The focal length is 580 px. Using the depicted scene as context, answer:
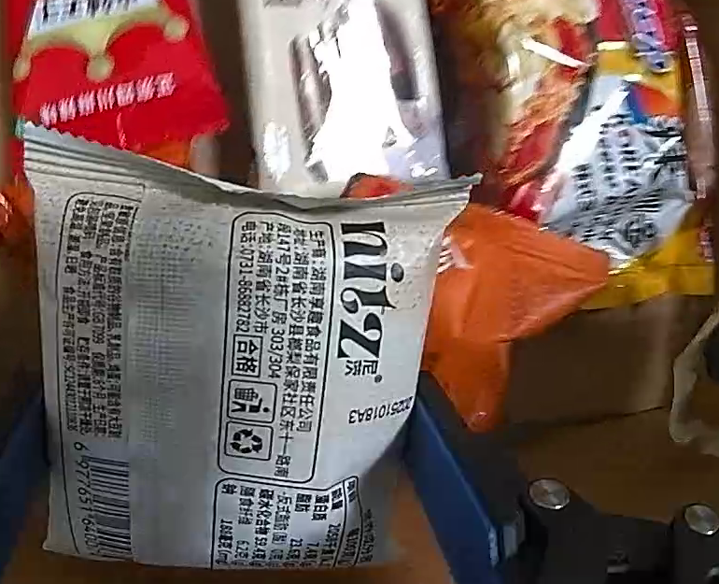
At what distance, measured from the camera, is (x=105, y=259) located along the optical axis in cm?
7.9

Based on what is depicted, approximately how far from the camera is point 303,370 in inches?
3.41

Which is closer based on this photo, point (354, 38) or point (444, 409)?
point (444, 409)

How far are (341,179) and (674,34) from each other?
0.138 metres

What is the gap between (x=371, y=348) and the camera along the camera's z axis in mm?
90

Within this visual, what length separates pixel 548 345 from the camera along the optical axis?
0.212 metres

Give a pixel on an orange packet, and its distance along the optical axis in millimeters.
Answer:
(500, 301), 150 millimeters

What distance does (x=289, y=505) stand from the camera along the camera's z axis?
3.64 inches

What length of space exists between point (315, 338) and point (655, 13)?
17.5 centimetres

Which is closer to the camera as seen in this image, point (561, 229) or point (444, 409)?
point (444, 409)

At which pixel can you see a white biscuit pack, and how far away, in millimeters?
[342,39], 152 millimeters

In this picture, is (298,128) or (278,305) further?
(298,128)

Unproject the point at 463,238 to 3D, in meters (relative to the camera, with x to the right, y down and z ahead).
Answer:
(0.028, -0.013, 0.150)

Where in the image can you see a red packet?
(99,2)

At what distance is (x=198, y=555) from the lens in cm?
9.3

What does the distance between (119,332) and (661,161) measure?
0.173 m

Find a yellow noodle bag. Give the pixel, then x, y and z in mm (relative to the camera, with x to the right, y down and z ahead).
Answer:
(575, 58), at (72, -70, 163)

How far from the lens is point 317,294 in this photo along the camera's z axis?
0.085 metres

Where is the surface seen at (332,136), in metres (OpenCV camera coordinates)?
(-0.007, -0.043, 0.155)

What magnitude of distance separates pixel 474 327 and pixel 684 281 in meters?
0.109

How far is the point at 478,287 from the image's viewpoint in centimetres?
14.9
